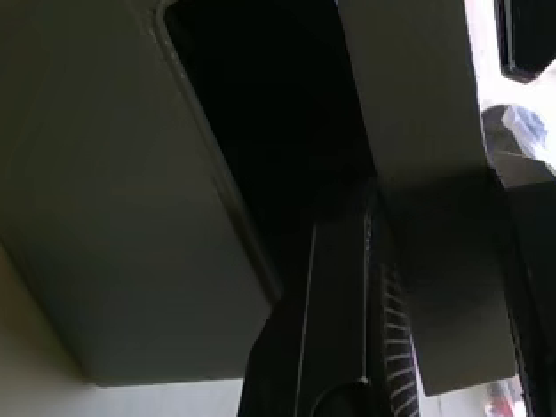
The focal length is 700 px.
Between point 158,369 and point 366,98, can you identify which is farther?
point 158,369

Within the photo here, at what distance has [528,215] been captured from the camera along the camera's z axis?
0.075 meters

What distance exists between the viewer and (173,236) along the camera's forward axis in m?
0.106

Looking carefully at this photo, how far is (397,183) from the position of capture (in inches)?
3.55

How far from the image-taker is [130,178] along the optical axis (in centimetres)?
10.2

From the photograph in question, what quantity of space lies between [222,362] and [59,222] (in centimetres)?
3.4

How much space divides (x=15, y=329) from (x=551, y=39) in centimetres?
10.4

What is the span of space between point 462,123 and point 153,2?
44 millimetres

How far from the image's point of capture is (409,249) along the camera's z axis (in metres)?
0.094

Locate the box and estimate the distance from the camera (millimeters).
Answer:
[63,185], 106 millimeters

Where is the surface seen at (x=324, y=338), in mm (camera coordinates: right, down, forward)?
(5, 13, 69)

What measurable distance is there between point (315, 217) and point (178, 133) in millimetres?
23

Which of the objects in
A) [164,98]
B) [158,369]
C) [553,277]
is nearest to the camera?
[553,277]

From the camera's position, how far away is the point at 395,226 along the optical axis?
0.093 meters

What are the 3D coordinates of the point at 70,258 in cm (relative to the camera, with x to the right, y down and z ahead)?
(-3.2, 0.8, 11.2)

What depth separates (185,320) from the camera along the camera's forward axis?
0.372 feet

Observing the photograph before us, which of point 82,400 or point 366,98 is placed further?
point 82,400

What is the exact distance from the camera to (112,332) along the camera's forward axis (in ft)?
0.389
